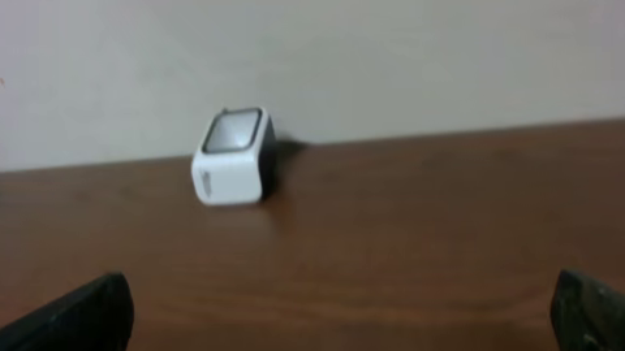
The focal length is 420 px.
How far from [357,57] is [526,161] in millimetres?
266

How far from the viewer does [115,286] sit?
0.093m

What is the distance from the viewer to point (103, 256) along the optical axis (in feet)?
1.653

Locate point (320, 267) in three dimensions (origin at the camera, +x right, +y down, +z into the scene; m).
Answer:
(0.009, 0.087, 0.410)

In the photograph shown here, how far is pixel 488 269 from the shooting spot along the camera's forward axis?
14.19 inches

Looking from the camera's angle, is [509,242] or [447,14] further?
[447,14]

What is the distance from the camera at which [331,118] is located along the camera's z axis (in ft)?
2.132

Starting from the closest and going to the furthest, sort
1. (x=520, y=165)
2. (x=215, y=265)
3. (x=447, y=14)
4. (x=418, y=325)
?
1. (x=418, y=325)
2. (x=215, y=265)
3. (x=520, y=165)
4. (x=447, y=14)

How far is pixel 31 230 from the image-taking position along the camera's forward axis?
23.57 inches

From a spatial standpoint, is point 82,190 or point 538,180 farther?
point 82,190

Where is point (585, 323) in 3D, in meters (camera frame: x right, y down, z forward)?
(0.054, 0.029, 0.082)

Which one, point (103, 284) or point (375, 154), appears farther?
point (375, 154)

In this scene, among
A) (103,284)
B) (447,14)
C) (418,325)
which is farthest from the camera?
(447,14)

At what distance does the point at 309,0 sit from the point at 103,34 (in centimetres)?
33.5

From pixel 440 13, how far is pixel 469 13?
0.037m

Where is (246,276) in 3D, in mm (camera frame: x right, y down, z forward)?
(-63, 97, 420)

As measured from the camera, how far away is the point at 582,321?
8.3 centimetres

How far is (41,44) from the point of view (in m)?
0.695

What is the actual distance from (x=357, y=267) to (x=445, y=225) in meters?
0.103

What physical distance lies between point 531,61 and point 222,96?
17.98 inches

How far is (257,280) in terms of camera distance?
41.2 centimetres

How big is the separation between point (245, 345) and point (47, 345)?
11.50 inches

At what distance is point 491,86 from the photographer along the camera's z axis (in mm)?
574
